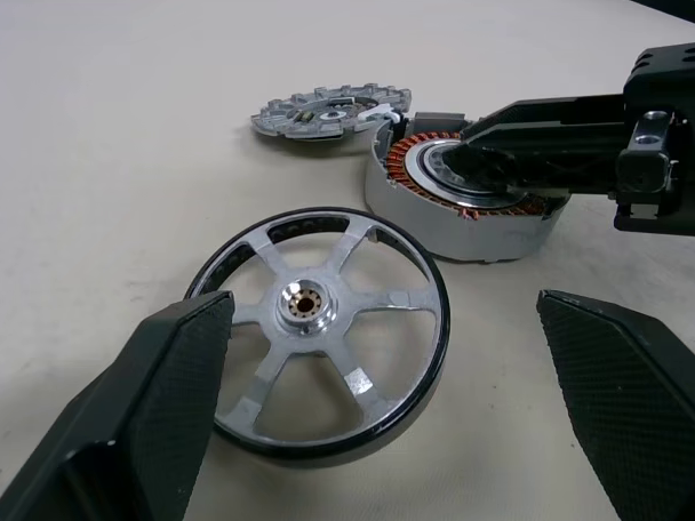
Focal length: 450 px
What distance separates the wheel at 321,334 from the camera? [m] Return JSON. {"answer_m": 0.127}
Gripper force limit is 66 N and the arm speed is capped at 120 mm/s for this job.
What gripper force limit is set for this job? The gripper force limit is 66 N.
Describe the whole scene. Several metal parts lie on a pale surface, including a spoked ring, a round housing with wire windings and a flat toothed disc. Black gripper fingers reach in from the lower left and right, and another black tool extends over the housing from the right.
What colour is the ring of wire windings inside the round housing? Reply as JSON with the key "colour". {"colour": "copper"}
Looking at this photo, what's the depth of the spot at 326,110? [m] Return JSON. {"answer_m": 0.261}
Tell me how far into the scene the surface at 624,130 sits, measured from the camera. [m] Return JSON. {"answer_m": 0.150}
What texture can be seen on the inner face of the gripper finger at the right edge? It has a fine, ridged grid-like texture.
